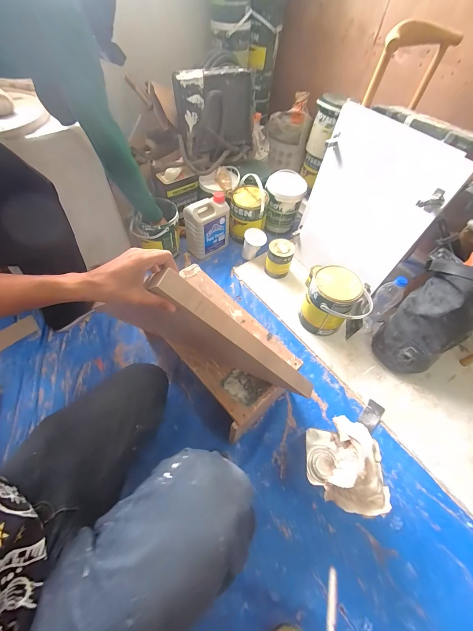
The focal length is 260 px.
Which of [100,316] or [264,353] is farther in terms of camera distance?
[100,316]

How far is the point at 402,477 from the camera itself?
2.388ft

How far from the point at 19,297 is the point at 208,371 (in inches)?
15.89

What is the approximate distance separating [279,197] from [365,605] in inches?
50.61

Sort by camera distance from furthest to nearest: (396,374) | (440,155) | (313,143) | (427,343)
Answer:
1. (313,143)
2. (396,374)
3. (427,343)
4. (440,155)

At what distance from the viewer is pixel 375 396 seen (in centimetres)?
84.7

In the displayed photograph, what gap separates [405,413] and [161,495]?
2.733 feet

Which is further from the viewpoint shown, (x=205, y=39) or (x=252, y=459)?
(x=205, y=39)

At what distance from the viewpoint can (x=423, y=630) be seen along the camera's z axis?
1.867ft

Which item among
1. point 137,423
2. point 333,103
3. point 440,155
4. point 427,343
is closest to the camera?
point 137,423

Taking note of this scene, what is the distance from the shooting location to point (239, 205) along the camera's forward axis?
1.069 meters

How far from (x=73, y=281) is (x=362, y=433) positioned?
0.615 m

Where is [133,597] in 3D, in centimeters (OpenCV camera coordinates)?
(-9.5, 25.8, 24.0)

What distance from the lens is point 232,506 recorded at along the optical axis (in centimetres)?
27.3

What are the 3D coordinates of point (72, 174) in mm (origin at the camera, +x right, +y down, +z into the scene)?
(-461, -395, 734)

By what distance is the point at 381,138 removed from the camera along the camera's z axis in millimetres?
791

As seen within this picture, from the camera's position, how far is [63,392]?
2.620 feet

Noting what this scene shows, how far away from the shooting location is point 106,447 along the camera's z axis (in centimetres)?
51.1

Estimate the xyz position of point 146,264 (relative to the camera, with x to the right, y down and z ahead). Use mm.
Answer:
(-133, -76, 388)

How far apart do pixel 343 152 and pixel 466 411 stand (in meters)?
0.938

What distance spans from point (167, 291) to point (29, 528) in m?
0.329

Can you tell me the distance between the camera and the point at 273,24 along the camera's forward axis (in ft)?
3.814

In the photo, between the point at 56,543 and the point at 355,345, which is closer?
the point at 56,543
